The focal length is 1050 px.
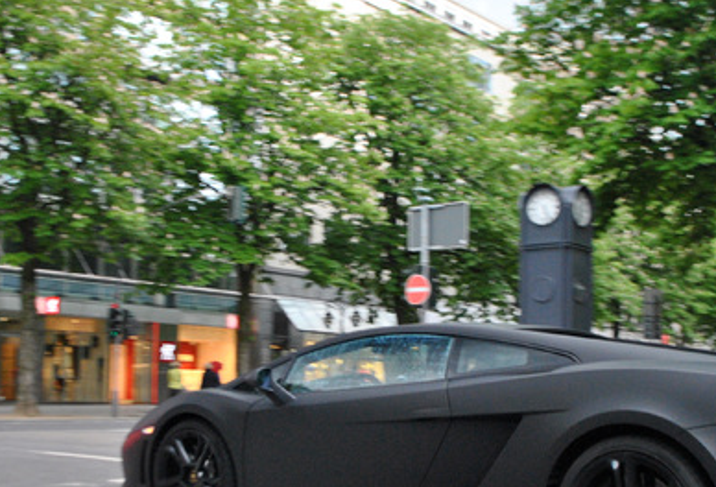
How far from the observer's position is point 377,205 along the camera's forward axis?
2922 centimetres

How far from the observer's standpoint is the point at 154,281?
92.6 feet

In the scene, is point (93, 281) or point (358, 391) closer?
point (358, 391)

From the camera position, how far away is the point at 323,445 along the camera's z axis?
18.4 feet

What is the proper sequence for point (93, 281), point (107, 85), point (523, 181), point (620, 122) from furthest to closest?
1. point (93, 281)
2. point (523, 181)
3. point (107, 85)
4. point (620, 122)

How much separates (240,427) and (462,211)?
8.36 m

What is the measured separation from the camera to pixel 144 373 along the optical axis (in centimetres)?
3849

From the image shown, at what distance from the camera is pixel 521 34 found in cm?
2180

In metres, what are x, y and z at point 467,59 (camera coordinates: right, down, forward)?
(3.31, -5.52, 31.93)

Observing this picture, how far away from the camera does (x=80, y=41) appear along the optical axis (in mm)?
25235

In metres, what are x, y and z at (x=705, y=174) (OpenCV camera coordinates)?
(6.07, -1.21, 18.39)

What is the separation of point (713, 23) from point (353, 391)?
596 inches

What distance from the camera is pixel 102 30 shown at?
25522 mm

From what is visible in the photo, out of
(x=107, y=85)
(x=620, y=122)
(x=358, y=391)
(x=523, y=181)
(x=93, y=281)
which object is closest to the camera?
(x=358, y=391)

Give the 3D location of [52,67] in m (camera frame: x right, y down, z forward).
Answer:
(-6.93, -3.99, 24.18)

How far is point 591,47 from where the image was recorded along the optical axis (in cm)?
2015

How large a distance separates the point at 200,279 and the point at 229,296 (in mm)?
15098

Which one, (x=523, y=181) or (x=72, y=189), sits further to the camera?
(x=523, y=181)

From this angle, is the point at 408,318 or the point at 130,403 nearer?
the point at 408,318

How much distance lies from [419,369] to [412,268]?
2373 cm

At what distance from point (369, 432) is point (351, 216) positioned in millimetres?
24252

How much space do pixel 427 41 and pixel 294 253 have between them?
8.11m

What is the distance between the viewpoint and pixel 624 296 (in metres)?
32.8
